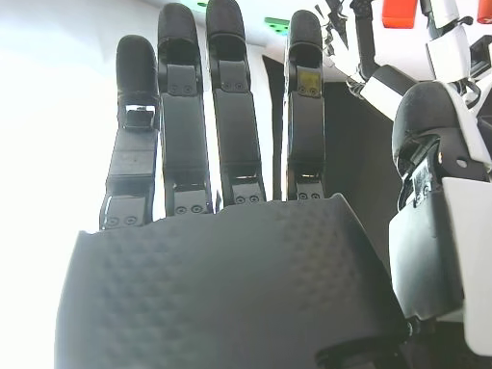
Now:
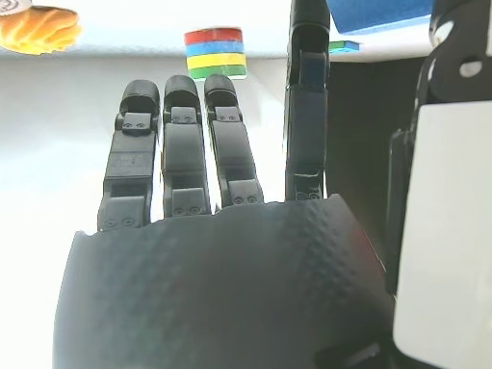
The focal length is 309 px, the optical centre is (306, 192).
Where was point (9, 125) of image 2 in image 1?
[14, 1]
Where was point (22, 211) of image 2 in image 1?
[3, 74]
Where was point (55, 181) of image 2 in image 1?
[40, 60]
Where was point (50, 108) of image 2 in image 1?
[52, 2]
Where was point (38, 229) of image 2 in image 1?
[12, 94]
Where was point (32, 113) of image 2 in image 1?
[36, 0]
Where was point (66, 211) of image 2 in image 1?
[43, 88]
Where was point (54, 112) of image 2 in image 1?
[55, 6]
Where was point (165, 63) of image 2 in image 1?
[154, 7]
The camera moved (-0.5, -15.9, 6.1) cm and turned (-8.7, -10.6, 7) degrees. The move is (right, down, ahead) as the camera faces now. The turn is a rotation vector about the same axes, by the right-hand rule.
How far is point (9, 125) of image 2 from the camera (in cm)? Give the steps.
Match in image 1: (14, 1)
Lens distortion: too large to triangulate
Depth by eye: about 27.7 cm
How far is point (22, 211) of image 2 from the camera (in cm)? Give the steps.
Match in image 1: (3, 74)
Lens distortion: too large to triangulate
Depth by eye: about 28.6 cm
